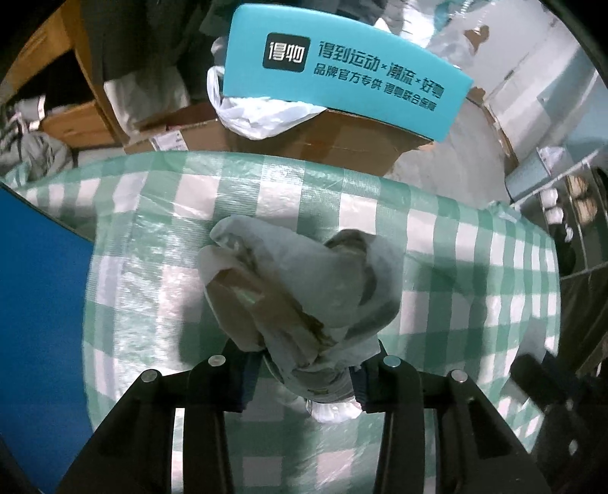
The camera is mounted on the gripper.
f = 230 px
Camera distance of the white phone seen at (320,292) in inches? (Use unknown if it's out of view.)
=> unknown
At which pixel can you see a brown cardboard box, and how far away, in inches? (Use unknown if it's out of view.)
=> (341,141), 13.8 in
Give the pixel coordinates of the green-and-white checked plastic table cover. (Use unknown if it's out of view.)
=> (456,266)
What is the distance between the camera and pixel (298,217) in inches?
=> 6.4
